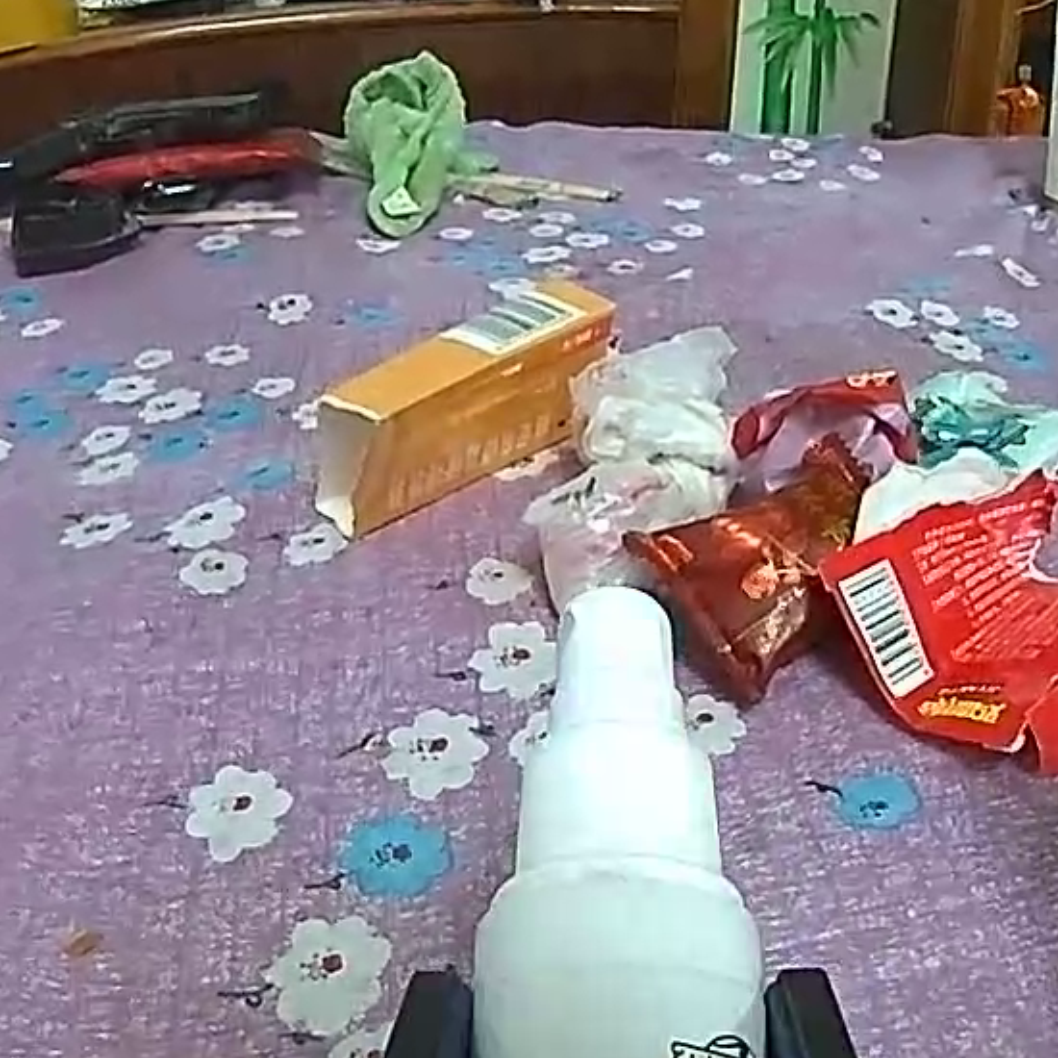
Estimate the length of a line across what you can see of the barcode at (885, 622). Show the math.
Actual span ≈ 3.1 cm
Endpoints: (861, 570), (917, 688)
Span in pixels = √((917 - 861)² + (688 - 570)²) = 131 px
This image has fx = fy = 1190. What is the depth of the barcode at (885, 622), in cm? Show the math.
Distance from the camera = focal length × actual span / span in pixels = 1190 × 3.1 / 131 = 28.2 cm
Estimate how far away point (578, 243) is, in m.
0.55
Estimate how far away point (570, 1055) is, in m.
0.10
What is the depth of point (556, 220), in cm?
58.6
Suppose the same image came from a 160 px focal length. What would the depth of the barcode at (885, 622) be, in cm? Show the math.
Distance from the camera = focal length × actual span / span in pixels = 160 × 3.1 / 131 = 3.8 cm
